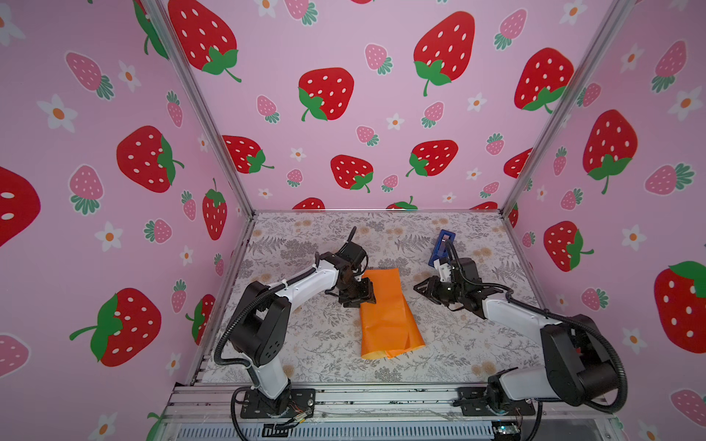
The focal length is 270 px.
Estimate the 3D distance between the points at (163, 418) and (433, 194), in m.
1.205
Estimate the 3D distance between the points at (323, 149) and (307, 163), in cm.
9.4
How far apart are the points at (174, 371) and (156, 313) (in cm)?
19.6
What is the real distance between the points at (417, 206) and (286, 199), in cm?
60.3
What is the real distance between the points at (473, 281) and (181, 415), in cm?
88.4
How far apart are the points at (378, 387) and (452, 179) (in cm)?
84.7
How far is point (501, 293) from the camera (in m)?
0.650
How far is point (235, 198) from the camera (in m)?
1.172
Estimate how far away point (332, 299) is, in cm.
96.5
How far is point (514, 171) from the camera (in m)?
1.117
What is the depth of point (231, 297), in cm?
97.2
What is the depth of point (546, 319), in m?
0.502
